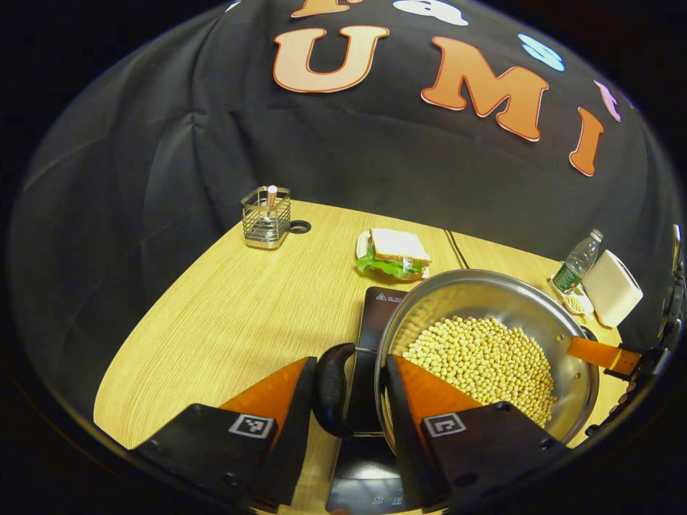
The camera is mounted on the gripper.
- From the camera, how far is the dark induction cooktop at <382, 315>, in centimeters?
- 25.9 cm
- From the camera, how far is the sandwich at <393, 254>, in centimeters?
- 37.4 cm
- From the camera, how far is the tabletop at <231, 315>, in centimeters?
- 27.4 cm
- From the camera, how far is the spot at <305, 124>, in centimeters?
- 52.6 cm
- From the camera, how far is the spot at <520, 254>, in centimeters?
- 57.7 cm
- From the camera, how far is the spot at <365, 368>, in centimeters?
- 19.2 cm
